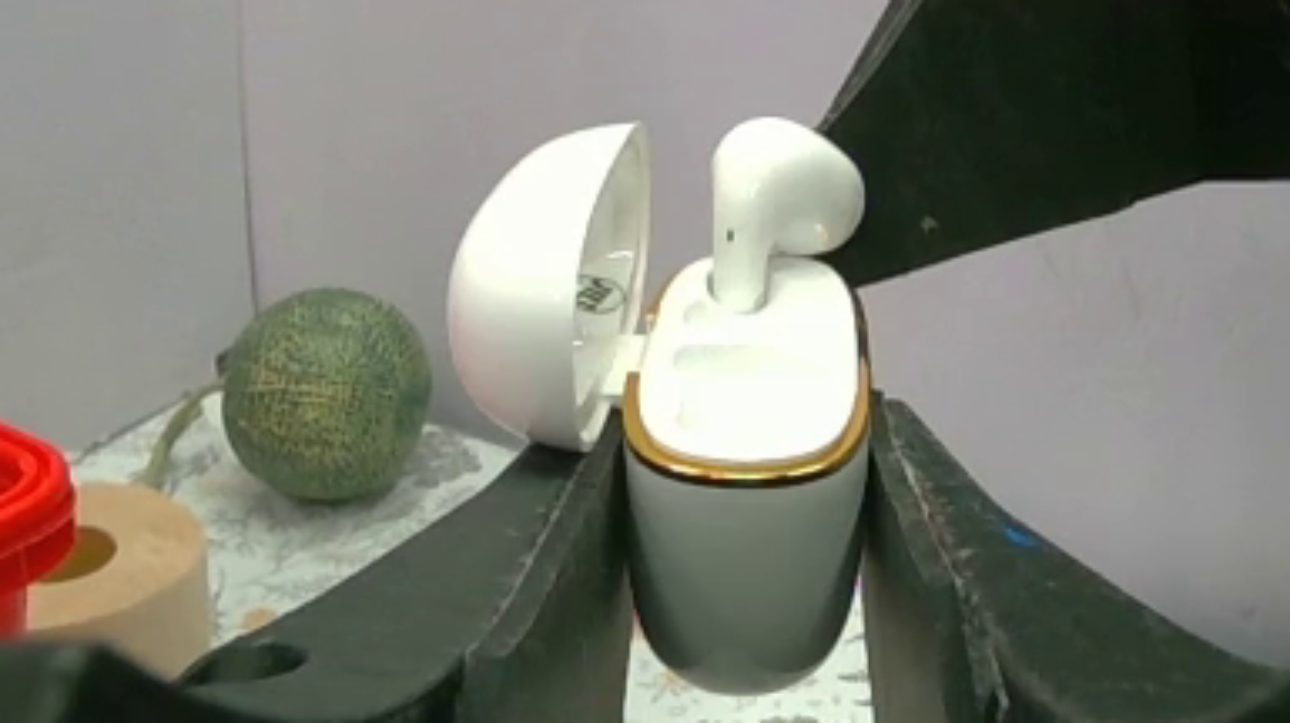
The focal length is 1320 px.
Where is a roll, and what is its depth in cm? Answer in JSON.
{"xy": [129, 587], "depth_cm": 51.9}
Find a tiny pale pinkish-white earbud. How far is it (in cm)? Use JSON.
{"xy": [782, 182], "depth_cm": 14.5}
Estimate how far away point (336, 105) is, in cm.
86.9
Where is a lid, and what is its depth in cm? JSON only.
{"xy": [544, 286], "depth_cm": 10.9}
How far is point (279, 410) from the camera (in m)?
0.710
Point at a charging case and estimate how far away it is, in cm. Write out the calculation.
Position in the image: (745, 403)
Opposite edges: (525, 158), (851, 604)
Size in pixels = sqrt((851 - 525)^2 + (604 - 158)^2) = 552 px
Physical size: about 5.1 cm
Depth = focal length * physical size / size in pixels = 1320 * 5.1 / 552 = 12.2 cm
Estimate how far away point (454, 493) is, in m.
0.795
